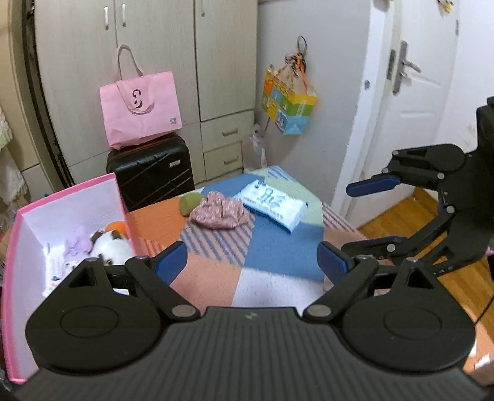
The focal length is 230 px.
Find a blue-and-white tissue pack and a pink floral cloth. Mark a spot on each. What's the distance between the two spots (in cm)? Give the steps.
Blue-and-white tissue pack: pixel (258, 196), depth ≈ 43.1 cm
Pink floral cloth: pixel (216, 210), depth ≈ 36.8 cm
Offset across the image ≈ 7.2 cm
Depth offset = 43.1 − 36.8 = 6.3 cm
Distance = √(offset across the image² + depth offset²) = √(7.2² + 6.3²) = 9.6 cm
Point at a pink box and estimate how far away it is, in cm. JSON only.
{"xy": [93, 204], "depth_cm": 32.6}
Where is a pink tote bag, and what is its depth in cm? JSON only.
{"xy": [139, 107], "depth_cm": 80.1}
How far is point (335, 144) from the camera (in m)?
0.876
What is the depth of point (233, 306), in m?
0.285
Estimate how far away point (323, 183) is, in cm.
102.1
